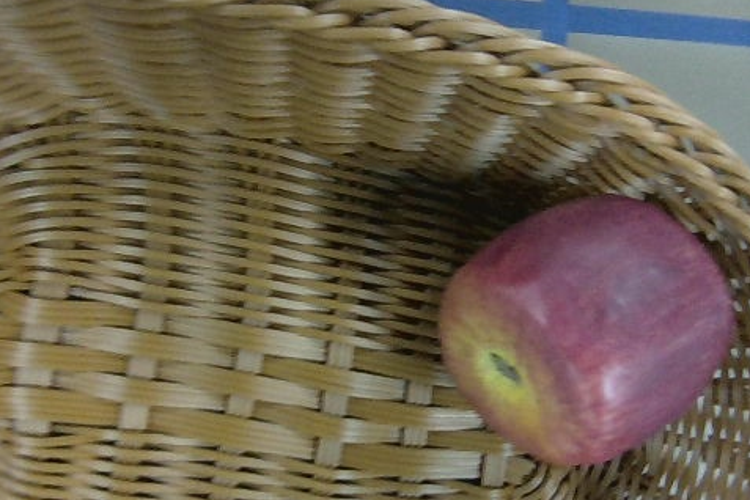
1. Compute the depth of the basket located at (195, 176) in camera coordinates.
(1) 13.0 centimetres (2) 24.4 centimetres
(2) 24.4 centimetres
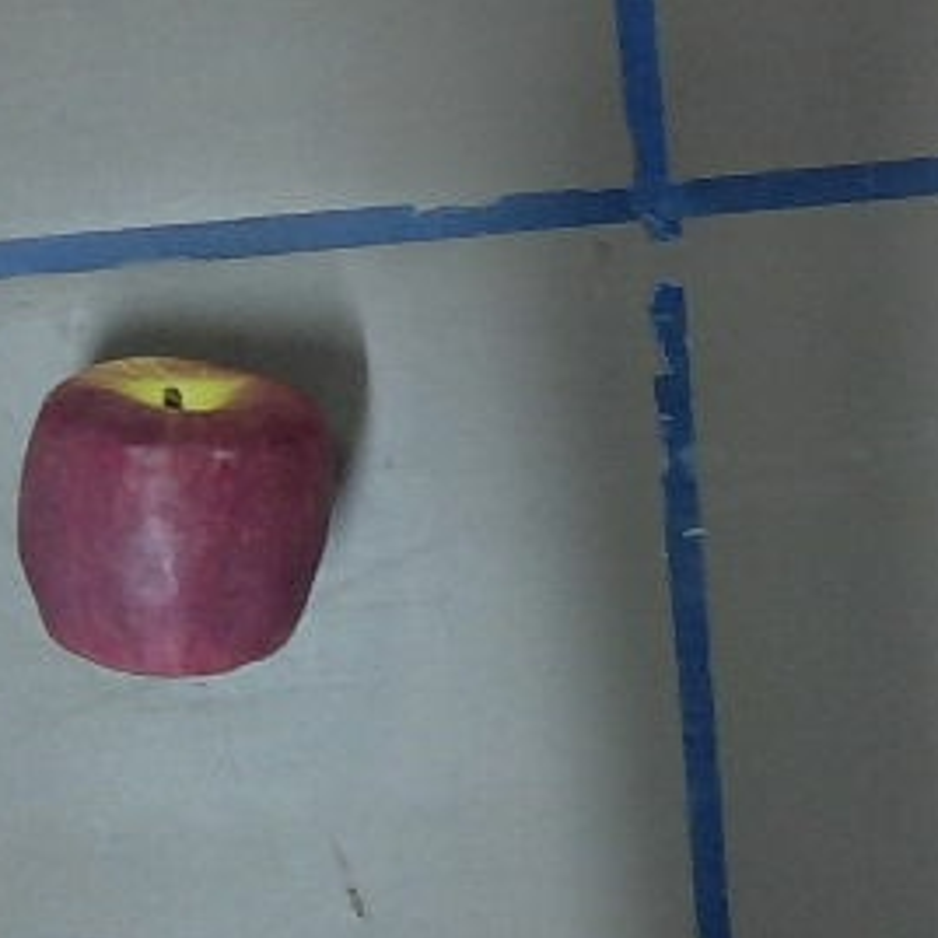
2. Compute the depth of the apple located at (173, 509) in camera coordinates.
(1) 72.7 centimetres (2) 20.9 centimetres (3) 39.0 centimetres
(3) 39.0 centimetres
